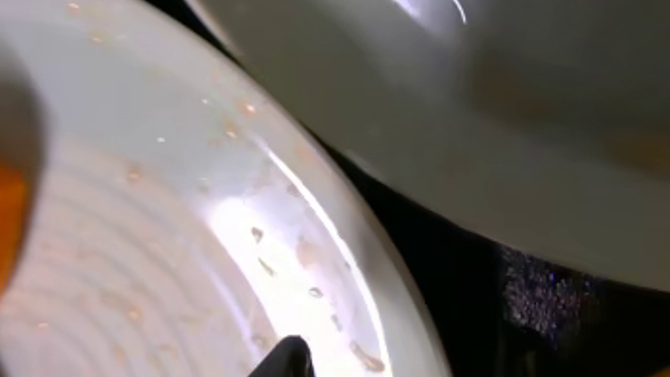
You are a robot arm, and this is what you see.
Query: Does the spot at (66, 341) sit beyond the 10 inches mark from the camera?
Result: no
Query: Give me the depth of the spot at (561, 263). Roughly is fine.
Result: roughly 9 centimeters
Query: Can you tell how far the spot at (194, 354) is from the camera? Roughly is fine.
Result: roughly 12 centimeters
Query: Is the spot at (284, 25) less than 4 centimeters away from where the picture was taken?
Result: no
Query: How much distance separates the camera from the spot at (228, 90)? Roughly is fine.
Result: roughly 9 centimeters
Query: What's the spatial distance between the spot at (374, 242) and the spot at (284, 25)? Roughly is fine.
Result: roughly 3 centimeters
